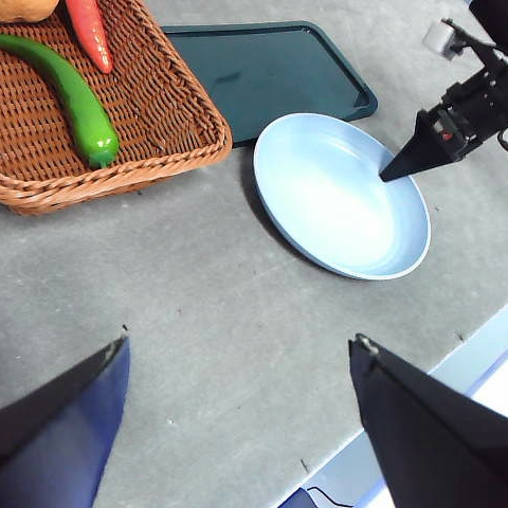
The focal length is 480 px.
Input: What's the left/right, up/down, in/out move that gets the jaws onto the pepper seen at (x=96, y=142)?
1) left: 10.9cm / down: 2.4cm / forward: 26.2cm
2) left: 10.9cm / up: 2.4cm / forward: 26.2cm
3) right: 10.9cm / down: 2.4cm / forward: 26.2cm
4) right: 10.9cm / up: 2.4cm / forward: 26.2cm
Output: 2
